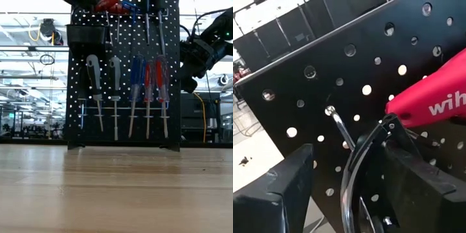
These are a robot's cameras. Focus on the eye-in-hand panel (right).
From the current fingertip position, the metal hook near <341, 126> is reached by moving 3 mm to the left, 6 mm up and 23 mm forward.
